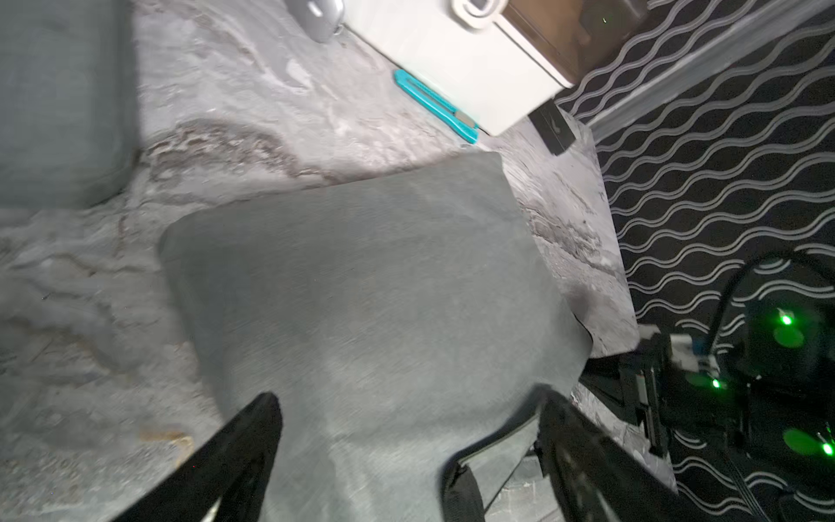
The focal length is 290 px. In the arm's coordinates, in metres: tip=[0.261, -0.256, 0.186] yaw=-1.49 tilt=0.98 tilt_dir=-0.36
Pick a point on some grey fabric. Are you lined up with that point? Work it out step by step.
Grey fabric: at (372, 298)
Spot straight below the gripper: (296, 394)
Gap right in the image ≈ 0.044 m
Gap up in the image ≈ 0.070 m
Image right, in the arm's axes = (cos(yaw), sin(yaw)) = (cos(-1.49), sin(-1.49)) = (0.081, -0.997)
Image up, in the arm's axes = (-sin(yaw), cos(yaw)) = (0.997, 0.081)
Move = gap right * image right + gap up * image up = 0.044 * (0.081, -0.997) + 0.070 * (0.997, 0.081) = (0.073, -0.038) m
Target = tip + move = (0.261, -0.256) + (0.073, -0.038) = (0.334, -0.294) m
Distance to move = sqrt(0.073^2 + (-0.038)^2) = 0.082 m
Lined up (within 0.02 m)? 0.082 >= 0.02, so no
